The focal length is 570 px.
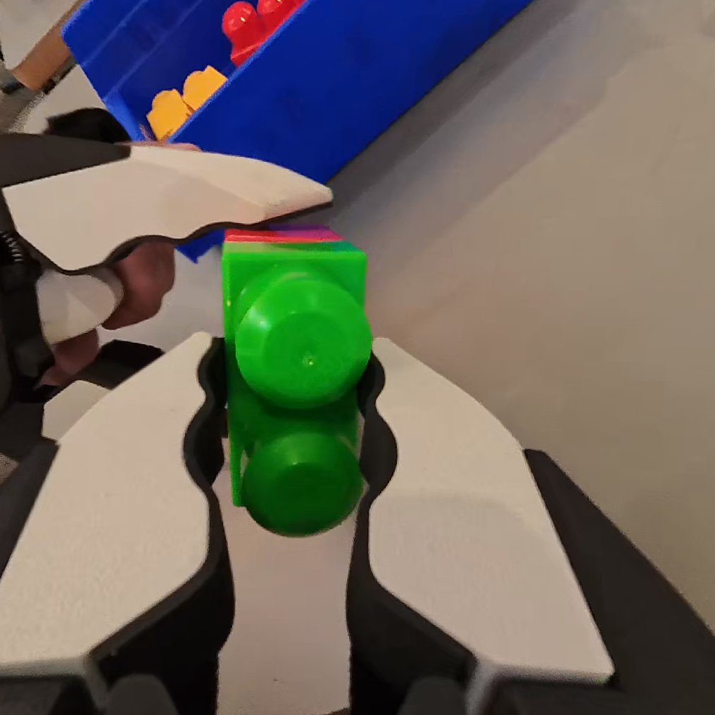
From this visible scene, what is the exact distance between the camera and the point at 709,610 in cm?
20.9

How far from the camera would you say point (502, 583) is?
72 millimetres

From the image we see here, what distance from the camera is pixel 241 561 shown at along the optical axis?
0.290 meters

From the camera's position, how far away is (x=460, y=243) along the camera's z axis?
12.26 inches

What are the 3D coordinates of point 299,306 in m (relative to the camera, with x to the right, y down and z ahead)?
(-0.011, -0.009, 0.104)

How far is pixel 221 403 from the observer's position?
0.124 metres

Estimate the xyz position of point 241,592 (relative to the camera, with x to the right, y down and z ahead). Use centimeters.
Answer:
(-6.2, 12.3, 28.3)

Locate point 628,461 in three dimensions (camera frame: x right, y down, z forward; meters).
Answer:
(0.106, 0.042, 0.238)

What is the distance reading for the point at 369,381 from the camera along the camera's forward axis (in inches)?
4.81

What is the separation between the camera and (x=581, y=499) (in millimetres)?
87

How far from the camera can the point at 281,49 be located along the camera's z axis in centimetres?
28.5

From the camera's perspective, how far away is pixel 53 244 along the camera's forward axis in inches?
6.24
